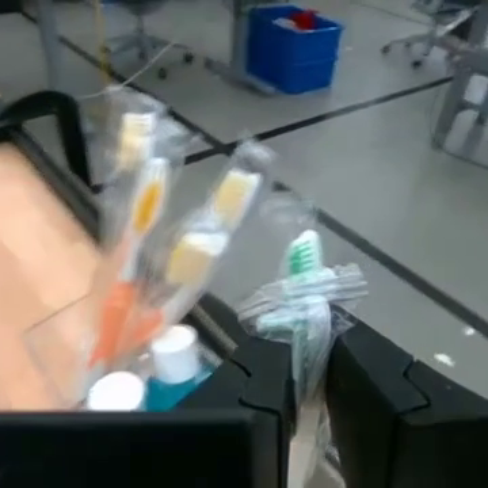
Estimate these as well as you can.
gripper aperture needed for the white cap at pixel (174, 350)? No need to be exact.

2 centimeters

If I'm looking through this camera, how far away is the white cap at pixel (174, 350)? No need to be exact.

21 centimeters

